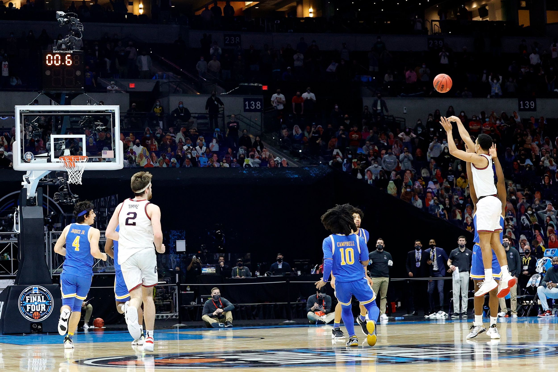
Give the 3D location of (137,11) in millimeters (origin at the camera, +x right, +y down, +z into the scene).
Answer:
(-7230, -8944, 37406)

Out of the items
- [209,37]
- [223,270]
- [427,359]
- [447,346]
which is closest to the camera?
[427,359]

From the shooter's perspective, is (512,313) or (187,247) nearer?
(512,313)

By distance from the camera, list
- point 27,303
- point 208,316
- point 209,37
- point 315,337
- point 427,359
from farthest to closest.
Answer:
1. point 209,37
2. point 208,316
3. point 27,303
4. point 315,337
5. point 427,359

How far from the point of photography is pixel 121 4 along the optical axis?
1346 inches

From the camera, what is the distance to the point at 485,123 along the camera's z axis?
29.7 m

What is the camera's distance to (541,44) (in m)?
37.6

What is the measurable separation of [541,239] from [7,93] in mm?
19075

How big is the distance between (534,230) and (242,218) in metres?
9.14

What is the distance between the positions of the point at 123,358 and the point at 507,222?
17.1m

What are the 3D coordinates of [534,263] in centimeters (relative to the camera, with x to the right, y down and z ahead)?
(694, 210, 1983)

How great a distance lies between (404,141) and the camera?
2752 centimetres

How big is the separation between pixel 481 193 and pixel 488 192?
100 millimetres

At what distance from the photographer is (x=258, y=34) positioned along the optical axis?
3494 centimetres

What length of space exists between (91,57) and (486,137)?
73.3 ft

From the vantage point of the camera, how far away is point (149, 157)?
2228 cm

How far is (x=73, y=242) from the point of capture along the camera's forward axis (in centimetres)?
1092

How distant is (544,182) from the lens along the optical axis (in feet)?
85.3

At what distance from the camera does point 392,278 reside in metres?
22.1

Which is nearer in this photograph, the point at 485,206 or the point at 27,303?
the point at 485,206

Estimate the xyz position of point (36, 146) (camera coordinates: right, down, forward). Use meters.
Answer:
(-5.17, -0.85, 15.61)

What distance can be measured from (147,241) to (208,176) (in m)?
13.5

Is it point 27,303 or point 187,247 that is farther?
point 187,247
